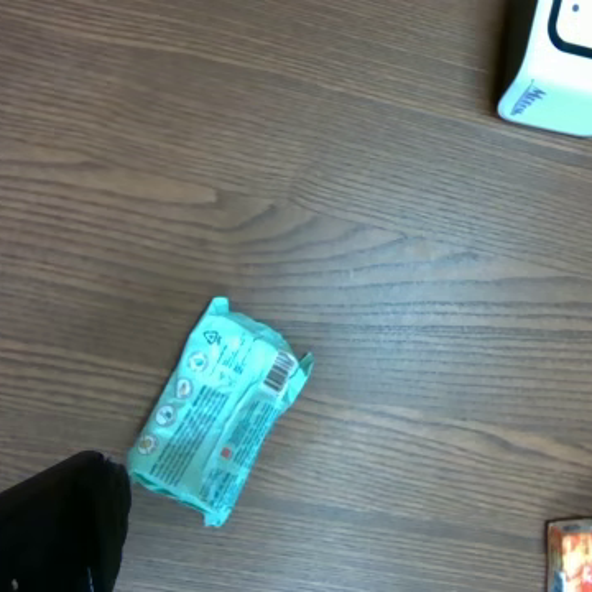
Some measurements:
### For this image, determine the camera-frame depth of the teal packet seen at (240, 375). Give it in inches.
13.1 inches.

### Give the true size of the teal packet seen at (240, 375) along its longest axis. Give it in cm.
11.6 centimeters.

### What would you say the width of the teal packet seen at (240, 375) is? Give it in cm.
6.8 centimeters.

